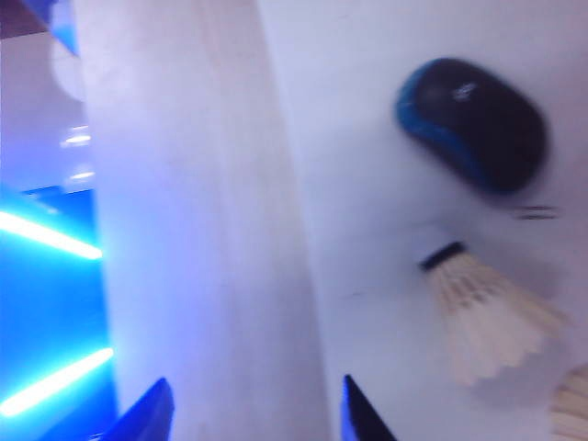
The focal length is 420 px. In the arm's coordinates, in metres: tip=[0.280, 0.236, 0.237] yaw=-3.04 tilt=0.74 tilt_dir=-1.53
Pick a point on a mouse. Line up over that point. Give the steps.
Mouse: pixel (472, 118)
Going straight down, the gripper lands at: (275, 323)
Offset right in the image ≈ 0.110 m
Offset up in the image ≈ 0.120 m
Image right, in the arm's axes = (cos(yaw), sin(yaw)) = (cos(-3.04), sin(-3.04)) = (-0.995, -0.101)
Image up, in the arm's axes = (-sin(yaw), cos(yaw)) = (0.101, -0.995)
Move = offset right × image right + offset up × image up = 0.110 × (-0.995, -0.101) + 0.120 × (0.101, -0.995) = (-0.097, -0.131) m
Target = tip + move = (0.280, 0.236) + (-0.097, -0.131) = (0.183, 0.105) m
Length of the move = √((-0.097)² + (-0.131)²) = 0.163 m
Already lined up (within 0.02 m)? 0.163 ≥ 0.02, so no
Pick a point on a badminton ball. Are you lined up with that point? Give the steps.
Badminton ball: pixel (480, 299)
Going straight down, the gripper lands at: (275, 323)
Offset right in the image ≈ 0.113 m
Offset up in the image ≈ 0.020 m
Image right, in the arm's axes = (cos(yaw), sin(yaw)) = (cos(-3.04), sin(-3.04)) = (-0.995, -0.101)
Image up, in the arm's axes = (-sin(yaw), cos(yaw)) = (0.101, -0.995)
Move = offset right × image right + offset up × image up = 0.113 × (-0.995, -0.101) + 0.020 × (0.101, -0.995) = (-0.110, -0.031) m
Target = tip + move = (0.280, 0.236) + (-0.110, -0.031) = (0.170, 0.205) m
Length of the move = √((-0.110)² + (-0.031)²) = 0.114 m
Lined up (within 0.02 m)? 0.114 ≥ 0.02, so no
